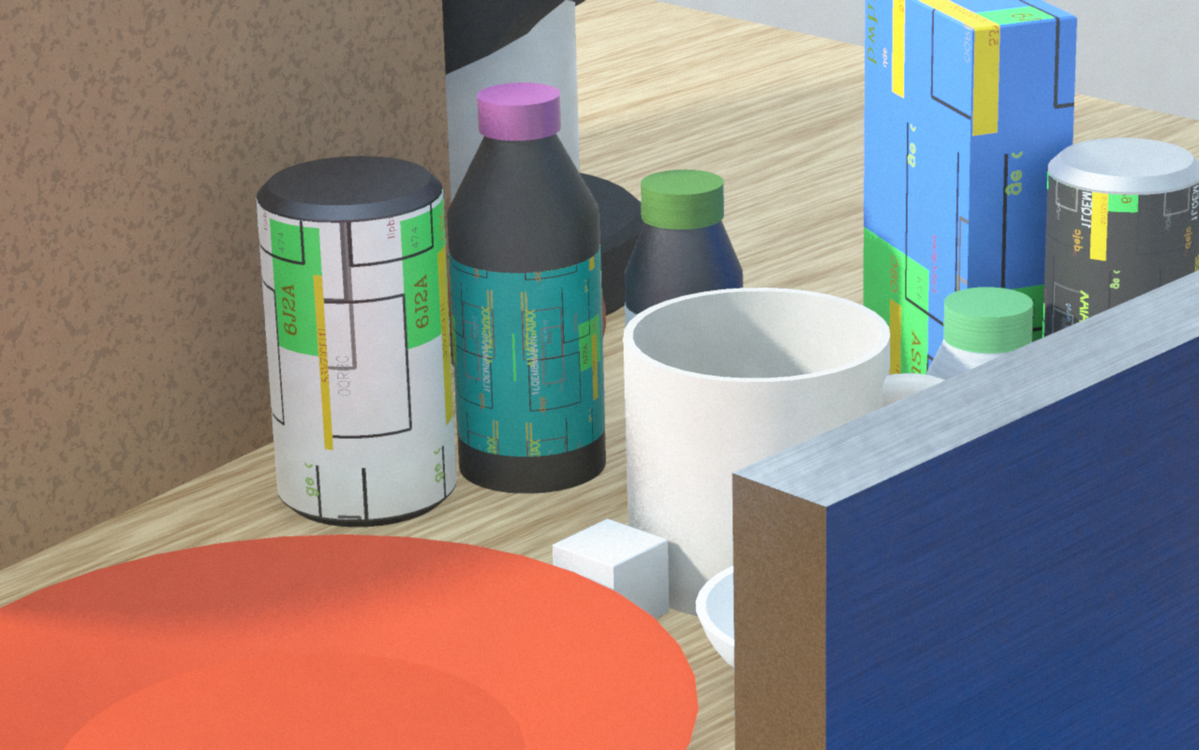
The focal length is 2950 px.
Along the optical axis, the spot at 100,275 lies beyond the spot at 1159,734 by 50.0 cm.
The vector from the spot at 100,275 to the bottle at 526,303 has a length of 15.2 cm.
The segment joining the spot at 1159,734 and the can at 358,339 has a length of 52.7 cm.
The range from the camera to the bottle at 526,303 is 106.0 cm.
Taking depth into account, the spot at 364,323 and the spot at 1026,112 are 24.1 cm apart.
In this image, the depth of the can at 358,339 is roughly 103.3 cm.
